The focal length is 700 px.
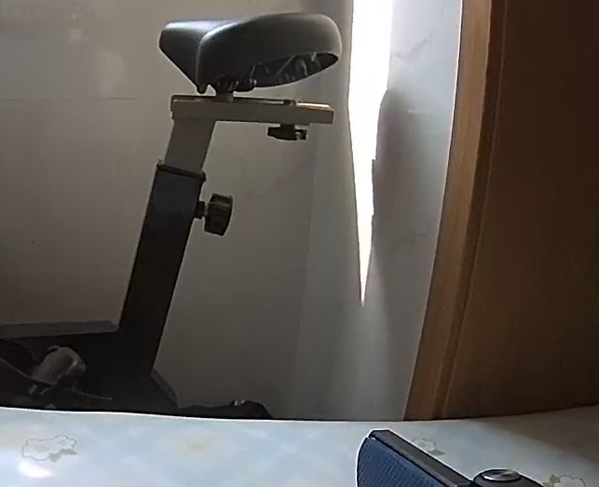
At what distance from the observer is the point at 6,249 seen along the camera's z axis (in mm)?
1132

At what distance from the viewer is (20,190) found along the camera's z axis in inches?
43.60

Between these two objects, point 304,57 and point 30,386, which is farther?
point 304,57

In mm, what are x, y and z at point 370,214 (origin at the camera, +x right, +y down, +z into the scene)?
(94, -38, 922)

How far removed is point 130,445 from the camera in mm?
551

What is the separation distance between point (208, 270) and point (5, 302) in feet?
1.21

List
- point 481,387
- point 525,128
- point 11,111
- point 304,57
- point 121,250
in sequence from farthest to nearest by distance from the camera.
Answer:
point 121,250 > point 11,111 > point 304,57 > point 481,387 > point 525,128

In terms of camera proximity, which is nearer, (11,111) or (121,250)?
(11,111)

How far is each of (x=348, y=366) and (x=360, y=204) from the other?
234mm

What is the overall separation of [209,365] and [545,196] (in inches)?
32.59

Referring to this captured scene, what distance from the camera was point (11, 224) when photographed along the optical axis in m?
1.12

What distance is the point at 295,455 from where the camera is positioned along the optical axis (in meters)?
0.56

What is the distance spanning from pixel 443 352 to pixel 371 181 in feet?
1.03

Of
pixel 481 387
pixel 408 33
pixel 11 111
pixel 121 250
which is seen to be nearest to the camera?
pixel 481 387

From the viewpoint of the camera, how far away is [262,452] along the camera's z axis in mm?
565

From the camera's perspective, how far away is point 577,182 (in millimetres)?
612

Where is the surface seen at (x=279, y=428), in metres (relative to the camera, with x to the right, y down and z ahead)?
(-0.015, 0.162, 0.602)

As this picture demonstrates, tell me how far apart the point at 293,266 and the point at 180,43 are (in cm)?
55.6

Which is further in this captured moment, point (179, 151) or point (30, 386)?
point (179, 151)

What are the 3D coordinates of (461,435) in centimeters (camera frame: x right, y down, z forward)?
(15.4, 17.1, 61.4)

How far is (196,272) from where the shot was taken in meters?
1.23

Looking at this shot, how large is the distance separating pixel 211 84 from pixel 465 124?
335 millimetres

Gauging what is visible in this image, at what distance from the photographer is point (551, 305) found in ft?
2.14
